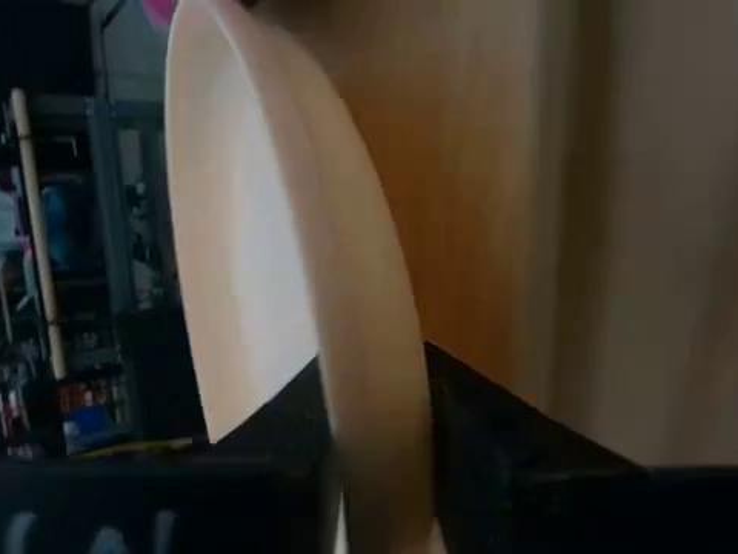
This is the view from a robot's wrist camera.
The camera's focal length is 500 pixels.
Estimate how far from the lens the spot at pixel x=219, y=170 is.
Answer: 20.6 cm
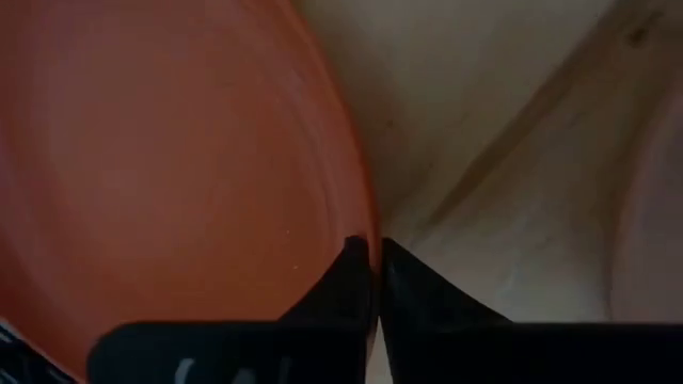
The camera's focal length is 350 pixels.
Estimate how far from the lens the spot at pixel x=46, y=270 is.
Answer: 16.4 cm
